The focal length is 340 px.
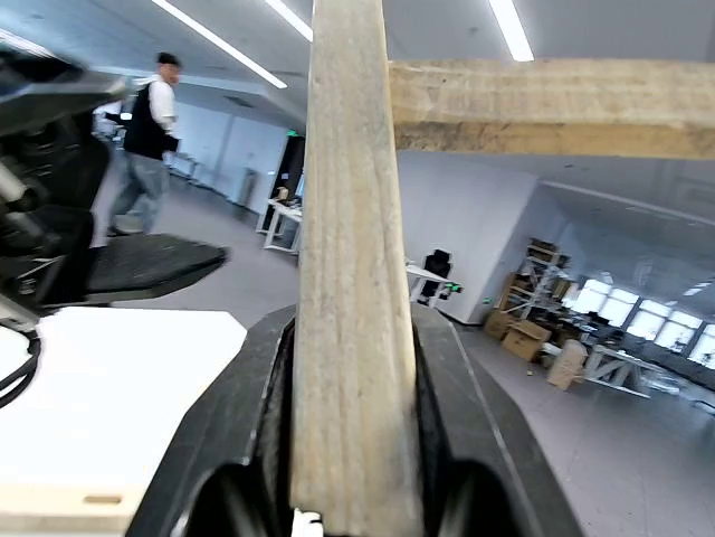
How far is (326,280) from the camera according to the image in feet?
0.243

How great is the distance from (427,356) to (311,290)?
2.8 centimetres

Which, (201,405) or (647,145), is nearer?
(201,405)

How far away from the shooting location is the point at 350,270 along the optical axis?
7.6 centimetres

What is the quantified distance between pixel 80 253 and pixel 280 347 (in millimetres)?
123

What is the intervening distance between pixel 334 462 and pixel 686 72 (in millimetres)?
170

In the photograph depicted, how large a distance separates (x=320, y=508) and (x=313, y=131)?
0.089 meters

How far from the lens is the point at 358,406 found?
0.210 feet

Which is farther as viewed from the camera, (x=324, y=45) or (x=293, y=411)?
(x=324, y=45)

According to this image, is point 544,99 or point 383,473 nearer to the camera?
point 383,473

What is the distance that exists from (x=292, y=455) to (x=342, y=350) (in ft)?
0.068

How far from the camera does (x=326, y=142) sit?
0.091 m

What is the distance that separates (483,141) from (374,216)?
2.54 inches

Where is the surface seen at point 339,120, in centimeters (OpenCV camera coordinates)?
(-0.4, -4.7, 9.4)

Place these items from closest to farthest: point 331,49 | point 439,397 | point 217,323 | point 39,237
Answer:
point 439,397, point 331,49, point 39,237, point 217,323

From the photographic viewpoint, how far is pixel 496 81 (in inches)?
4.59

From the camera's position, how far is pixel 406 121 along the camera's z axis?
112 mm

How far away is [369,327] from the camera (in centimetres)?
6.9

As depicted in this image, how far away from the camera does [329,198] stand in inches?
3.32

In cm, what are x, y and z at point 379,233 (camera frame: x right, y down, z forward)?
(0.6, -1.4, 8.0)

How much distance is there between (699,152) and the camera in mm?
117

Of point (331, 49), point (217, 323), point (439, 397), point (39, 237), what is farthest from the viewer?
point (217, 323)

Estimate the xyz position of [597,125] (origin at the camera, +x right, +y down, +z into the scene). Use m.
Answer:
(0.080, -0.054, 0.112)
